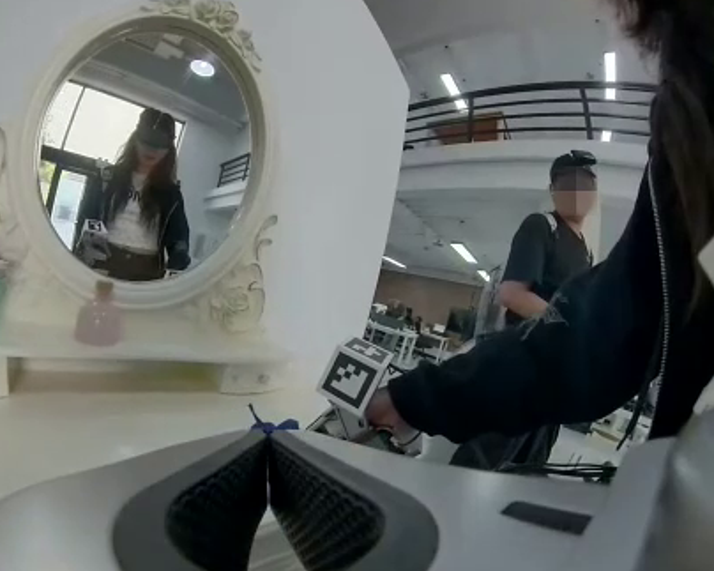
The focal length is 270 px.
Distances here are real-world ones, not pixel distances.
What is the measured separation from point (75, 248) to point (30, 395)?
10.46 inches

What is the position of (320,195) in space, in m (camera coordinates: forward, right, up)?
(0.759, -0.097, 0.263)

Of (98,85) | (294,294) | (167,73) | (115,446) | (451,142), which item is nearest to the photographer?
(115,446)

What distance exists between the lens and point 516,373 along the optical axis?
0.296 m

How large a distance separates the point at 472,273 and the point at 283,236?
515.9 cm

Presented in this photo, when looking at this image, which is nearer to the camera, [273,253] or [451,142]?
[273,253]

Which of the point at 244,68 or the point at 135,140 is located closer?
the point at 135,140

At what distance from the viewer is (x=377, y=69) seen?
3.045 ft

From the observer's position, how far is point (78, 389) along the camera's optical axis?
10.32 inches

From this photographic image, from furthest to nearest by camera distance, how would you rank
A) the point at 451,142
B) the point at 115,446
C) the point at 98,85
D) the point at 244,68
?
the point at 451,142 → the point at 244,68 → the point at 98,85 → the point at 115,446

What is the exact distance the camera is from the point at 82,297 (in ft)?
0.970

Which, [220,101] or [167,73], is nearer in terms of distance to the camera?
[167,73]

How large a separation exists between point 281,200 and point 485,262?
517.5 centimetres

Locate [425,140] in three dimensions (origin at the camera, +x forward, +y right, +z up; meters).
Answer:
(3.060, 0.865, 1.682)

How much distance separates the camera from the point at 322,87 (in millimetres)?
695

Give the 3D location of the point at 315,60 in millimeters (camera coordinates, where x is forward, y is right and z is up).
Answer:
(656, -76, 656)

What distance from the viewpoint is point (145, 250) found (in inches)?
16.19

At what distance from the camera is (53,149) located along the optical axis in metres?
0.232

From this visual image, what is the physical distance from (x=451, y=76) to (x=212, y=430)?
5.871 metres

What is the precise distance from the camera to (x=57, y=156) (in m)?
0.240

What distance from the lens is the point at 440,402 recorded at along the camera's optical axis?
12.09 inches

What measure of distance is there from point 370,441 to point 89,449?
1.180 ft

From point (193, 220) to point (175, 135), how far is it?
189 mm
